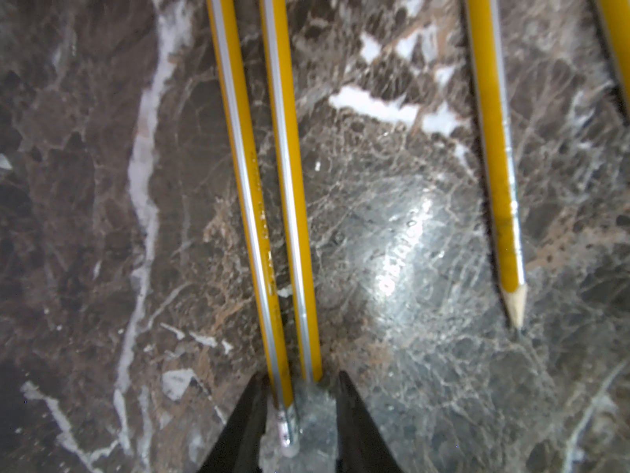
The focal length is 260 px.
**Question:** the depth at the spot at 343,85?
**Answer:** 0.079 m

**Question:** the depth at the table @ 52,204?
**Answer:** 0.082 m

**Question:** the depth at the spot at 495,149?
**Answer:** 0.079 m

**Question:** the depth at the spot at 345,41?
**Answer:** 0.077 m

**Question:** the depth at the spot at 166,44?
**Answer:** 0.075 m

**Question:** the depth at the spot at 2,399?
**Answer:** 0.094 m

